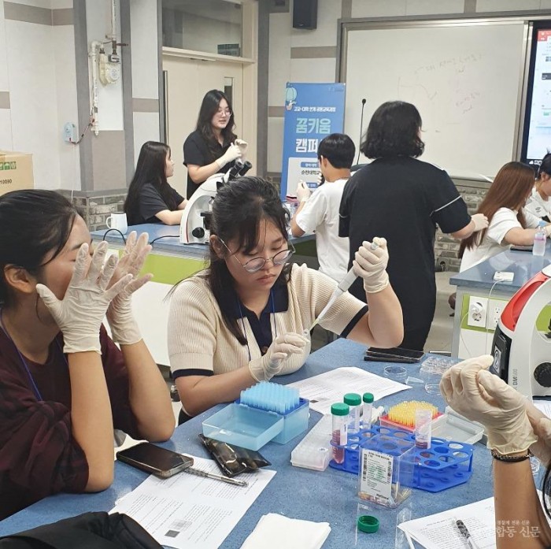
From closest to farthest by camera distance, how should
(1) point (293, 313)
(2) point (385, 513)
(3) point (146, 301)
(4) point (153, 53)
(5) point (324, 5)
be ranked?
1. (2) point (385, 513)
2. (1) point (293, 313)
3. (3) point (146, 301)
4. (4) point (153, 53)
5. (5) point (324, 5)

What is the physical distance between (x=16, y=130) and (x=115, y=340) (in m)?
3.49

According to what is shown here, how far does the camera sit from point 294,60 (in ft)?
20.9

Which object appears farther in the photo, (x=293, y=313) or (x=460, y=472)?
(x=293, y=313)

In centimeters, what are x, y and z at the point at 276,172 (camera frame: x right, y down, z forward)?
(1, -107, 666)

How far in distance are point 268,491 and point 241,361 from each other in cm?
51

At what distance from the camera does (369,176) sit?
2576 millimetres

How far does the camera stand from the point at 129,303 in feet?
4.82

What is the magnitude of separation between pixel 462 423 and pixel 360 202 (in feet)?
4.27

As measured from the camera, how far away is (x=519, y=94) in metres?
5.37

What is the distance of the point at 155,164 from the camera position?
375cm

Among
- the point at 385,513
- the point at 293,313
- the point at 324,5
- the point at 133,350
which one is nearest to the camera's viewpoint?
the point at 385,513

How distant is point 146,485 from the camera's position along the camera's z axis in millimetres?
1225

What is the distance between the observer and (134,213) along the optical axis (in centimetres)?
386

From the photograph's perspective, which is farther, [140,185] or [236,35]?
[236,35]

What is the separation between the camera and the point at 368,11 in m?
5.89

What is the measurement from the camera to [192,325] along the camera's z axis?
1619 mm

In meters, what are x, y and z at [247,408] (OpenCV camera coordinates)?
(-0.06, 0.31, 1.46)

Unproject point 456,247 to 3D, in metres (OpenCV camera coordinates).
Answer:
(1.73, -0.26, 6.03)

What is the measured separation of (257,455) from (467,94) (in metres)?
4.99

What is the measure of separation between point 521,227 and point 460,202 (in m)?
1.04

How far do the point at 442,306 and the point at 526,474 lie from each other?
4.31m

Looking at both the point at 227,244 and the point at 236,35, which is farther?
the point at 236,35
